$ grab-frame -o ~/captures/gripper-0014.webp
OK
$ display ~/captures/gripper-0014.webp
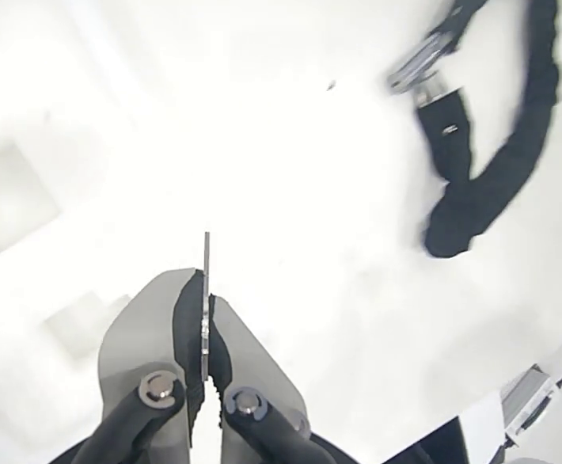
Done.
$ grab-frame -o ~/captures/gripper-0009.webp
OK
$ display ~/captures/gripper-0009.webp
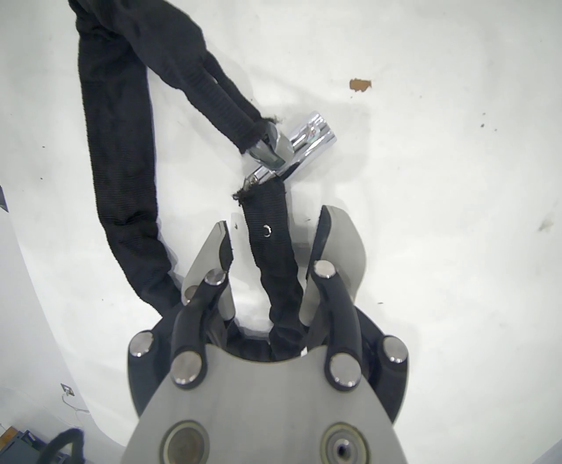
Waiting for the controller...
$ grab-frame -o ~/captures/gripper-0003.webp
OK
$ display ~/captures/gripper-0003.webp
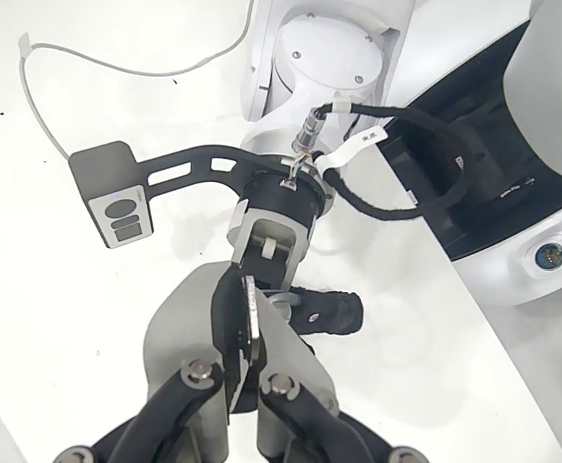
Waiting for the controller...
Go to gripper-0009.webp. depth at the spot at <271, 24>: 9.8 cm
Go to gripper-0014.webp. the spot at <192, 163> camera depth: 26.6 cm
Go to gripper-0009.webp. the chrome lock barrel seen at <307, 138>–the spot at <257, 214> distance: 4.8 cm
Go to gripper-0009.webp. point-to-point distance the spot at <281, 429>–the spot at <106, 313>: 22.8 cm
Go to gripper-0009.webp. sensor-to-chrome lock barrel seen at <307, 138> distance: 10.5 cm
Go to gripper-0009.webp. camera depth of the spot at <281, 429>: 4.6 cm
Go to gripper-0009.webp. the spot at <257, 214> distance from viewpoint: 11.8 cm
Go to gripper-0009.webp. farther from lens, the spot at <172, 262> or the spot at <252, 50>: The spot at <172, 262>
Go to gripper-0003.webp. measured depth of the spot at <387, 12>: 25.7 cm
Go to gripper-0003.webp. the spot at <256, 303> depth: 12.2 cm
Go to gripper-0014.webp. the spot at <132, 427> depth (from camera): 7.0 cm
